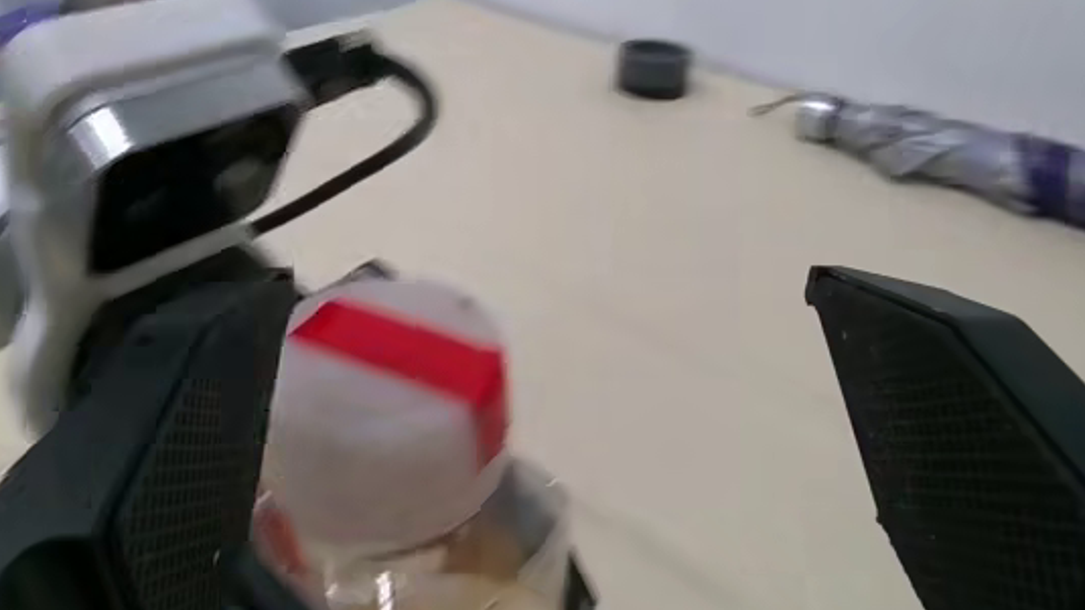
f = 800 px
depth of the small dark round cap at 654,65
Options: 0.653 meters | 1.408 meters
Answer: 0.653 meters
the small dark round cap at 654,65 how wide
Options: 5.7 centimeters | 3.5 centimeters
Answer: 5.7 centimeters
